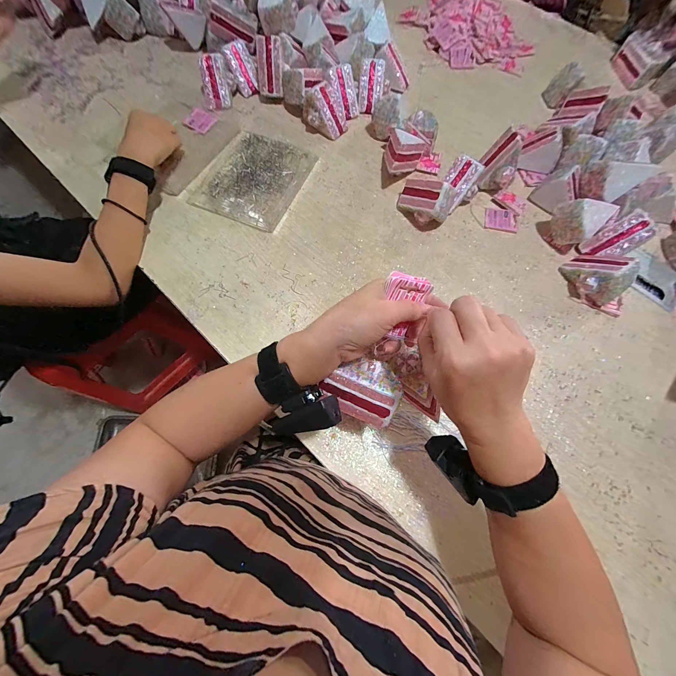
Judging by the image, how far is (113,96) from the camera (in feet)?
1.98

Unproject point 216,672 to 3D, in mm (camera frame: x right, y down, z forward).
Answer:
(-55, 150, 128)

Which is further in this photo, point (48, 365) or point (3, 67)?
point (48, 365)

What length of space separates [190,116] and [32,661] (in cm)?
76.9

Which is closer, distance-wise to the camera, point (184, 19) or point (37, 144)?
point (37, 144)

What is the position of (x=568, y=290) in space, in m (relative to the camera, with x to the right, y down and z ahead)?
(0.388, -0.080, 0.478)

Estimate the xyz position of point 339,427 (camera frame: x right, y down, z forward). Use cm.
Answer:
(0.2, 12.6, 40.3)

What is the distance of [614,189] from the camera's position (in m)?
0.46

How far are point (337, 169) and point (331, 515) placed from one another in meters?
0.57

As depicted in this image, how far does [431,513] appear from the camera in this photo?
373 mm

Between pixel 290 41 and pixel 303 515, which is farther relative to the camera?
pixel 290 41

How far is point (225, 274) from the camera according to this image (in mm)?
478

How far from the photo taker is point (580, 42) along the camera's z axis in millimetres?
705

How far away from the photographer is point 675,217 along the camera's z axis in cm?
51.1

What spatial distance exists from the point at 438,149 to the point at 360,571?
0.69 metres

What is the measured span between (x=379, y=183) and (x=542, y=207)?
0.984 ft

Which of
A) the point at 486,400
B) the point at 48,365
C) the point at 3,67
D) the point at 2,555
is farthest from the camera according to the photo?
the point at 48,365

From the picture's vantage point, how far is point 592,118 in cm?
52.0

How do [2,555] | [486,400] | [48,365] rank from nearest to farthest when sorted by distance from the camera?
[2,555]
[486,400]
[48,365]

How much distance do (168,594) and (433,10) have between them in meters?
1.15

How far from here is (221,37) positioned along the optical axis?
58.7 centimetres

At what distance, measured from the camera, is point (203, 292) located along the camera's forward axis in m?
0.47

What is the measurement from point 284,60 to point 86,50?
46.4cm
